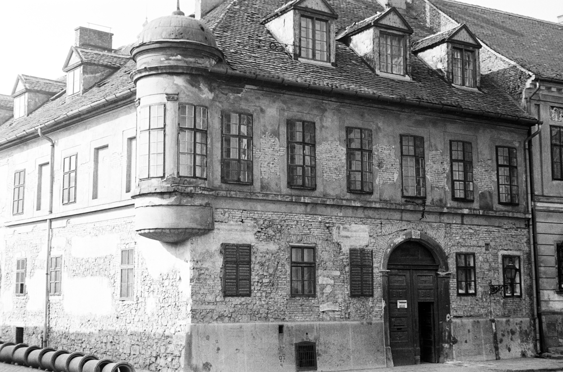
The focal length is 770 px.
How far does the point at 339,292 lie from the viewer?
20484 mm

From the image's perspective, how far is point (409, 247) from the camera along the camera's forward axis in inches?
875

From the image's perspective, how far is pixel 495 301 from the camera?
76.2 feet

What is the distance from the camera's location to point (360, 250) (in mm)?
21062

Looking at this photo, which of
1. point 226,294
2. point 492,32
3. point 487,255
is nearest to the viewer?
point 226,294

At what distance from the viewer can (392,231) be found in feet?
71.2

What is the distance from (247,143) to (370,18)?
6401 millimetres

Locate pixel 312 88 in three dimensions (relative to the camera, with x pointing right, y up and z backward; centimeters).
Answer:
(84, 259, -2050)

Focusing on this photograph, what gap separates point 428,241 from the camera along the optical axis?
876 inches

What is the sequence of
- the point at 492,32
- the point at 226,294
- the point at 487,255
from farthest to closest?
the point at 492,32 → the point at 487,255 → the point at 226,294

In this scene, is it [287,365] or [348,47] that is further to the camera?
[348,47]

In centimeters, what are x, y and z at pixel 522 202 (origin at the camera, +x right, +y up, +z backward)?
(762, -51, -2433)

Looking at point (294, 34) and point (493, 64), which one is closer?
point (294, 34)

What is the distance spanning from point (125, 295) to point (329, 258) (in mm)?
5553

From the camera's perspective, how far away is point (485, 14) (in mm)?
30344

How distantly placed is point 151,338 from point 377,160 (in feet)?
25.9

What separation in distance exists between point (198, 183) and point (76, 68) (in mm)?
9206

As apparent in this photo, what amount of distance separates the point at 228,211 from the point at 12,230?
37.5 feet

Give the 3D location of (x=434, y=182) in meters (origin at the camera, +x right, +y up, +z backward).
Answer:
(4.52, 0.10, -22.69)

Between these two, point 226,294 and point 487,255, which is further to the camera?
point 487,255

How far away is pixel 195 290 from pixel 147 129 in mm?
4083

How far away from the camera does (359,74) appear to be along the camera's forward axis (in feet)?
72.9

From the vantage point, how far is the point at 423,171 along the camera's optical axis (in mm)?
22531
